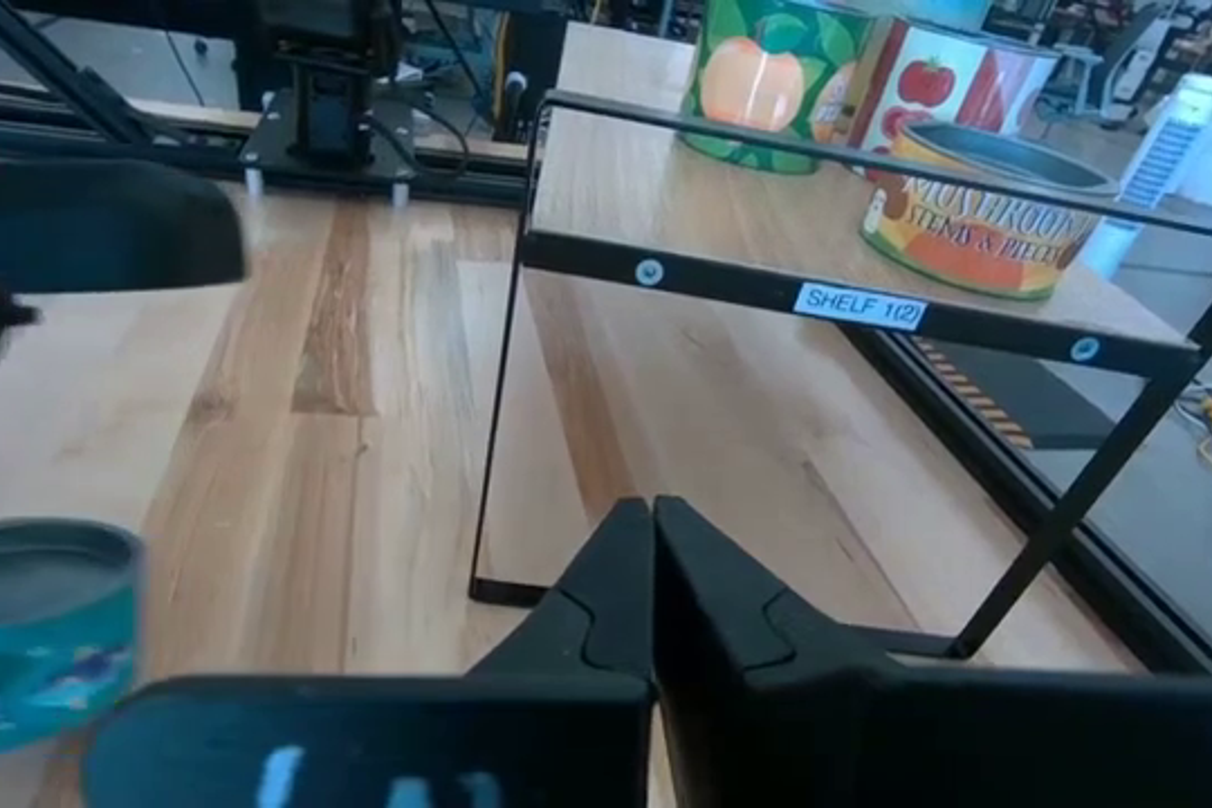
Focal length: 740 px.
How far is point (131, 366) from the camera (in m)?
0.352
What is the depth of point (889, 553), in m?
0.337
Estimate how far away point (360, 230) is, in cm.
52.3
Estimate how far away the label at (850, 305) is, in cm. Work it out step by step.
Actual span: about 3.6 cm
Opposite edges: (797, 296), (921, 318)
Span in pixels = sqrt((921 - 797)^2 + (318 - 296)^2) = 126 px
Depth = focal length * actual span / span in pixels = 740 * 3.6 / 126 = 21.1 cm
